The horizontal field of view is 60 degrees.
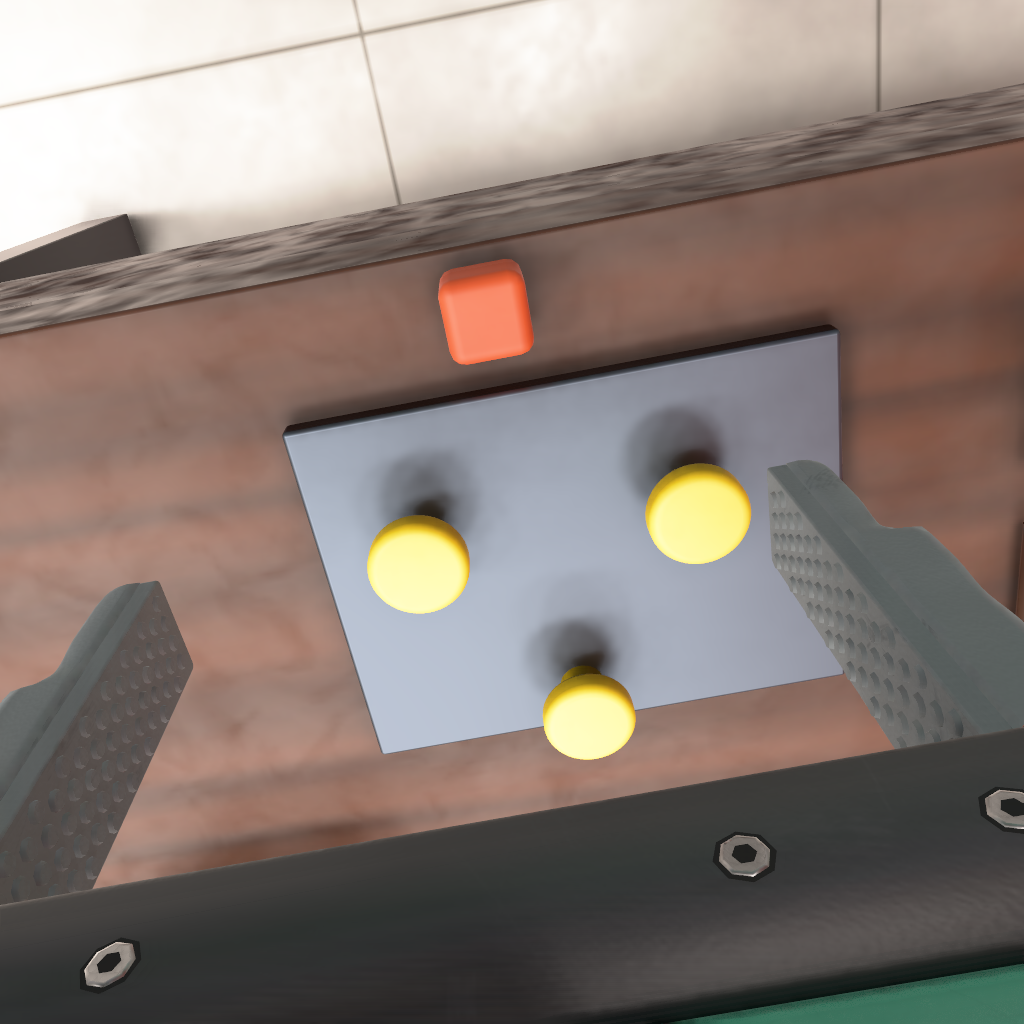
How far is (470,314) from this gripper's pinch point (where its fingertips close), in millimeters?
138

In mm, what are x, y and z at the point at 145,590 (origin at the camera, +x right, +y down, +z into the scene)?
(-65, 14, 158)

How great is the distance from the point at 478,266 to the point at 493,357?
31mm

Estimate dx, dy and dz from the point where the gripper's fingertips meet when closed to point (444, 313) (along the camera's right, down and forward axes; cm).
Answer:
(-1.4, -7.4, 11.8)

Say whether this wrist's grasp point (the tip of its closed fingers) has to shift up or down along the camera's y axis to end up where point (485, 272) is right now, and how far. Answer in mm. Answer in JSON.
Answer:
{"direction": "up", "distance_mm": 87}

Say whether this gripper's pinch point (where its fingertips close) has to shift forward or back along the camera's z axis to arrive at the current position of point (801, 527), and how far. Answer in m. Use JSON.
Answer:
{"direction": "back", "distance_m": 0.022}

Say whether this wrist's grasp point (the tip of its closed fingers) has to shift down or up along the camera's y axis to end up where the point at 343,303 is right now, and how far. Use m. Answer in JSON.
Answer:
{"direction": "up", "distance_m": 0.082}

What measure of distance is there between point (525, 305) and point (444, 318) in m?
0.026

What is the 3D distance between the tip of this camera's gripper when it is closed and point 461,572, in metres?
0.147

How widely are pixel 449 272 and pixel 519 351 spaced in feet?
0.118

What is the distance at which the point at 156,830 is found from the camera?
0.404 meters

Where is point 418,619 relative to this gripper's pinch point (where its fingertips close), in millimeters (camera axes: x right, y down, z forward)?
(-29, 32, 186)

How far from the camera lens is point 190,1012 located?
0.065 m

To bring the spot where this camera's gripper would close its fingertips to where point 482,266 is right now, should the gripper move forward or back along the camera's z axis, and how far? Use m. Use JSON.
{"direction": "forward", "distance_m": 0.127}

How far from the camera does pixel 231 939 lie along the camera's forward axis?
0.230ft

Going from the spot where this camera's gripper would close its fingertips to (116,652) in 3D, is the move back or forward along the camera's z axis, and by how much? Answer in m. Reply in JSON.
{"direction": "back", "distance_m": 0.023}

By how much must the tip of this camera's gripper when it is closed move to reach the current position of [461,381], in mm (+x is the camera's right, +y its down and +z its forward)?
(-10, -58, 155)

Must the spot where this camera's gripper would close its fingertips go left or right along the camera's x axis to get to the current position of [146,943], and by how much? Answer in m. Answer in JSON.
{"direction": "left", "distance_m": 0.022}

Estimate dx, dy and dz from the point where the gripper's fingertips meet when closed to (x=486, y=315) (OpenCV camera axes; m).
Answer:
(0.000, -0.073, 0.117)

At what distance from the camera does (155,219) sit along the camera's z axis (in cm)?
110.0
